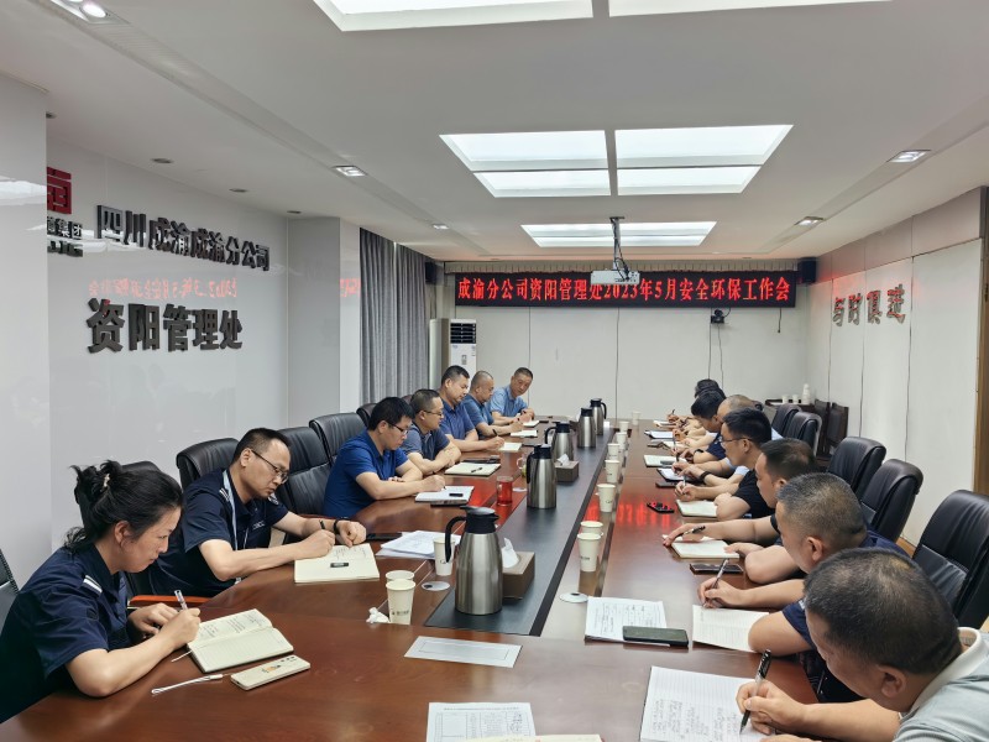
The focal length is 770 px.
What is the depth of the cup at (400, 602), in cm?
207.3
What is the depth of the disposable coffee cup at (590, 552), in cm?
260.6
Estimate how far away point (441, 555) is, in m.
2.48
